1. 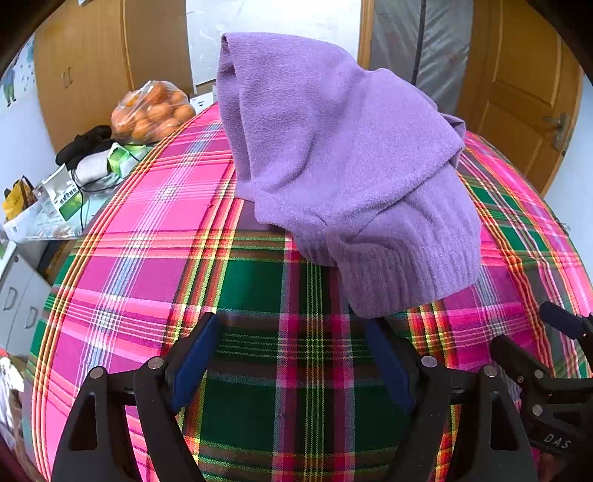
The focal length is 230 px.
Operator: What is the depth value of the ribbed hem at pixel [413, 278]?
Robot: 96 millimetres.
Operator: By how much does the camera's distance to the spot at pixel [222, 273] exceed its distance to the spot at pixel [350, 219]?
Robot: Roughly 34 millimetres.
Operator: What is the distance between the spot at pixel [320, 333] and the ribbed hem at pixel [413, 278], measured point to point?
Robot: Somewhere around 58 millimetres.
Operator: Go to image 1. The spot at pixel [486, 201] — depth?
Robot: The depth is 201 millimetres.
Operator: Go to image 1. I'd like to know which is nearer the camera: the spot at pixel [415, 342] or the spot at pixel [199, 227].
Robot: The spot at pixel [415, 342] is closest.
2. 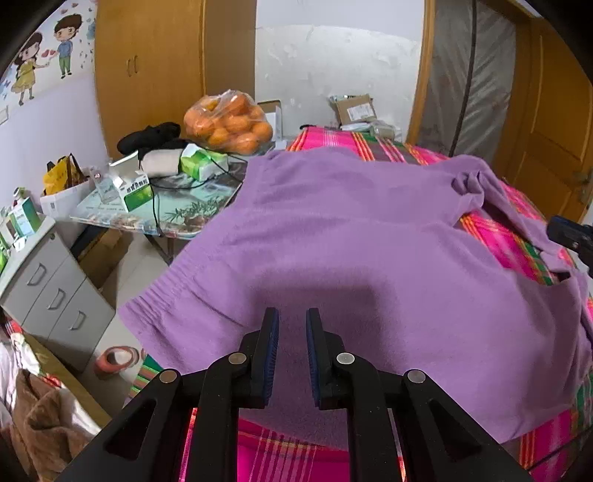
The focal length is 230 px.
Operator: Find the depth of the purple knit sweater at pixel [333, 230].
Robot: The purple knit sweater at pixel [333, 230] sits about 211 millimetres away.
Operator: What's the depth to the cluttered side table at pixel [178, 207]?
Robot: 474 millimetres or so.
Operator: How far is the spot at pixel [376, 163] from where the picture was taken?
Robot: Roughly 340 millimetres from the viewpoint.
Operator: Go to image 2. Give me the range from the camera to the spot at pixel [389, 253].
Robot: About 192 millimetres from the camera.
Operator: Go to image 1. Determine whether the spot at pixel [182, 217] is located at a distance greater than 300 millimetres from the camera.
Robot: no
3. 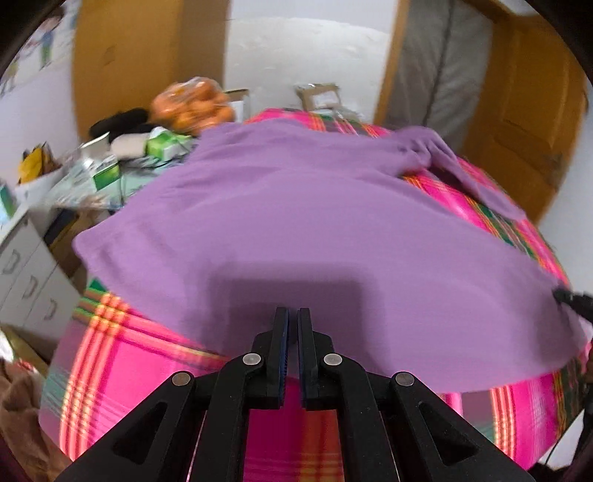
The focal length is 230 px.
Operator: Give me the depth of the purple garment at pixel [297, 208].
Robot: 189 millimetres from the camera.
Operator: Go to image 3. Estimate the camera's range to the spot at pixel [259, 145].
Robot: Roughly 279 millimetres.
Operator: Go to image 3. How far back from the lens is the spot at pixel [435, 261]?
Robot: I'd say 172 millimetres.
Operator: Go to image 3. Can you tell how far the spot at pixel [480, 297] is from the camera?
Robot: About 149 millimetres.
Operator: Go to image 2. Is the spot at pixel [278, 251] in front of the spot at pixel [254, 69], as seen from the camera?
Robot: yes
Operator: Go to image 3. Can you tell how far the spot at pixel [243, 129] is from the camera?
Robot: 307 millimetres from the camera.
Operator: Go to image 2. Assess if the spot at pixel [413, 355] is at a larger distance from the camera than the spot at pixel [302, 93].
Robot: no
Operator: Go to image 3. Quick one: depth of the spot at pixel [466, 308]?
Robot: Depth: 142 millimetres.
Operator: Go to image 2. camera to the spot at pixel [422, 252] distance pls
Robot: The depth is 194 millimetres.
